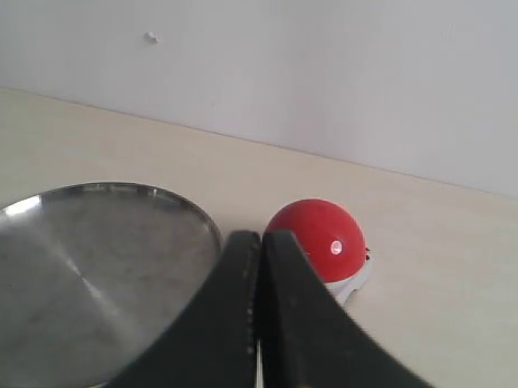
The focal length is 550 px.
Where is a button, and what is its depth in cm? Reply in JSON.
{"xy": [318, 238], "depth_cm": 46.4}
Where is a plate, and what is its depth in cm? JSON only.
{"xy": [60, 285], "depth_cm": 48.8}
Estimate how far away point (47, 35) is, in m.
0.795
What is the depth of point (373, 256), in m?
0.543
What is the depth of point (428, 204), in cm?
62.2
